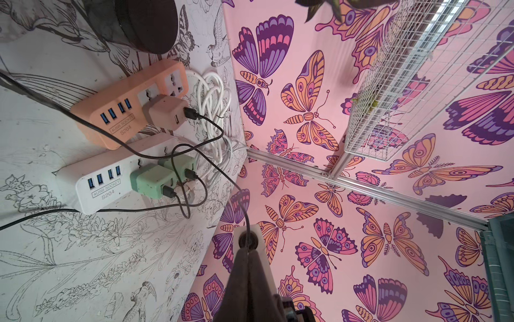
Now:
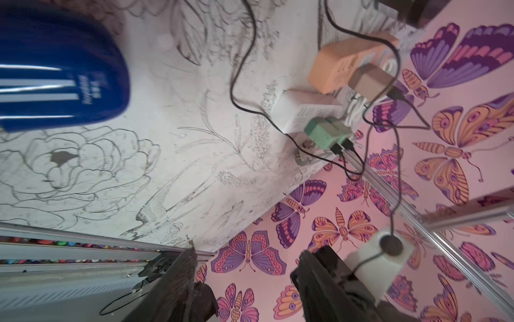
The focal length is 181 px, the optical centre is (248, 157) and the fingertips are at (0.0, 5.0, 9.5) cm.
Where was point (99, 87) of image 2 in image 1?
out of view
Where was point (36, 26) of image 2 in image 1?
out of view
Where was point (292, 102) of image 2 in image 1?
[67, 181]
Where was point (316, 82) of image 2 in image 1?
[95, 143]
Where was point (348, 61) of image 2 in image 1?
[114, 108]
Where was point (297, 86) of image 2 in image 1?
[76, 156]
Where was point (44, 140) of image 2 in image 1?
out of view
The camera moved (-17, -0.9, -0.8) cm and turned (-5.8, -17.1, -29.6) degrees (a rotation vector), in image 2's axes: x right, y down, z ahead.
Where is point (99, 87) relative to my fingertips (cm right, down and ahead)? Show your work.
In image 1: out of view, so can't triangulate
Depth by eye ≈ 9.6 cm
Right of the camera ≈ -7.9 cm
Down from the camera ≈ -3.5 cm
From the fingertips = (right, down, depth) − fingertips = (-7.9, -3.5, 9.6) − (0.0, 5.0, 9.5) = (-7.9, -8.5, 0.1) cm
Between the fingers? no
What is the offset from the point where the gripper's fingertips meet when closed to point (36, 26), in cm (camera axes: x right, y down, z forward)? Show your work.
In image 1: out of view, so can't triangulate
Depth by eye ≈ 7.4 cm
Right of the camera ≈ -8.7 cm
Down from the camera ≈ -5.0 cm
From the fingertips = (right, down, depth) − fingertips = (-8.7, -5.0, 7.4) − (0.0, 5.0, 9.5) = (-8.7, -10.0, -2.1) cm
Between the fingers? no
